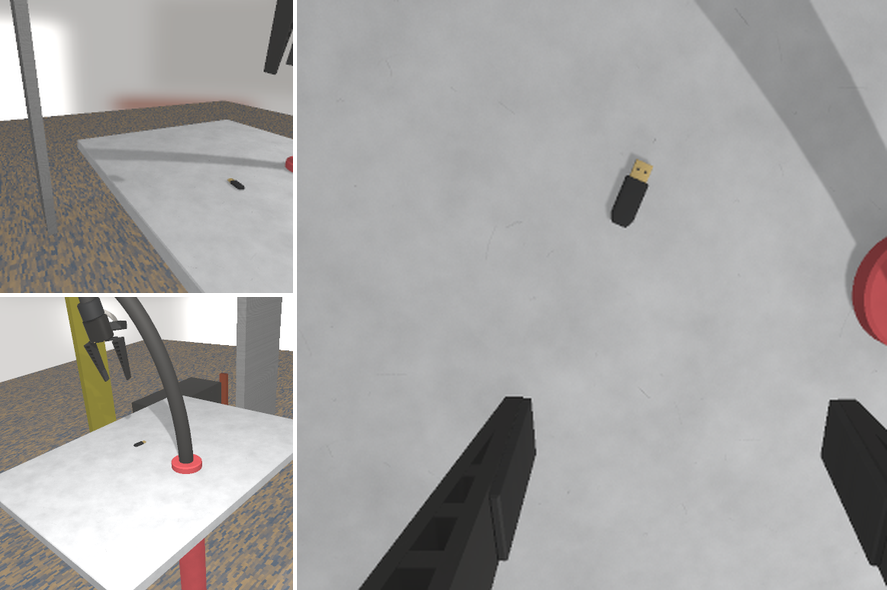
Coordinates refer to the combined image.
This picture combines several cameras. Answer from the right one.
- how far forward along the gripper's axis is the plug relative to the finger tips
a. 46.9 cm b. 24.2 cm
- b
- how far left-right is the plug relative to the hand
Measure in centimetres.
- 1.6 cm to the left
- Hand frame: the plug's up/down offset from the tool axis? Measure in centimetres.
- 0.7 cm up
